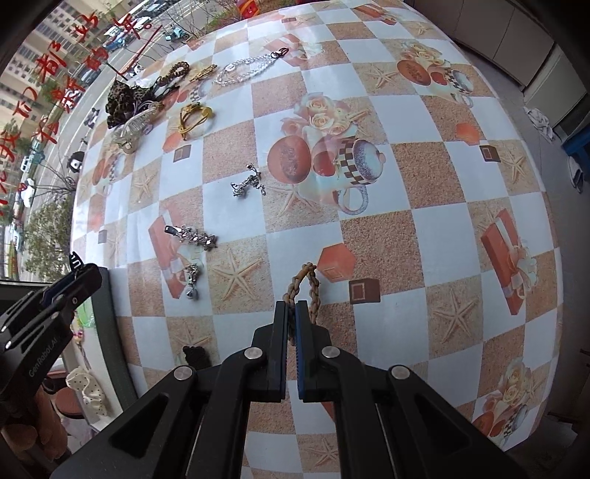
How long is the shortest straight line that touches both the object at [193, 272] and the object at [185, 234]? 1.7 cm
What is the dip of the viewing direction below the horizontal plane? 76 degrees
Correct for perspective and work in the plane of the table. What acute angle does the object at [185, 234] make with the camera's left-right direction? 18 degrees
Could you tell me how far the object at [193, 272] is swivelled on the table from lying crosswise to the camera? 87 degrees
